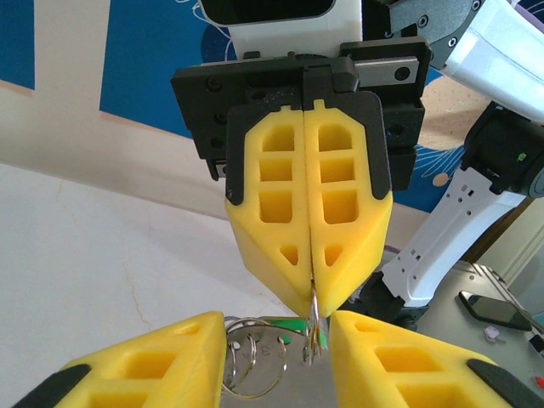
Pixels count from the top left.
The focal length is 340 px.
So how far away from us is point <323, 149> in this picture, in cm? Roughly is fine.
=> Around 11 cm.
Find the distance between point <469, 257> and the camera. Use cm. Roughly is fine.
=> 104 cm, roughly.
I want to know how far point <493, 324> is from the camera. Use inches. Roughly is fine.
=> It's about 29 in away.
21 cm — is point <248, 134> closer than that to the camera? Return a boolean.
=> True
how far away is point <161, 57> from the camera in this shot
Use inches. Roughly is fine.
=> Roughly 23 in from the viewpoint.
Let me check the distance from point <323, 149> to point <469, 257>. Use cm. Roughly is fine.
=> About 112 cm, straight-line.
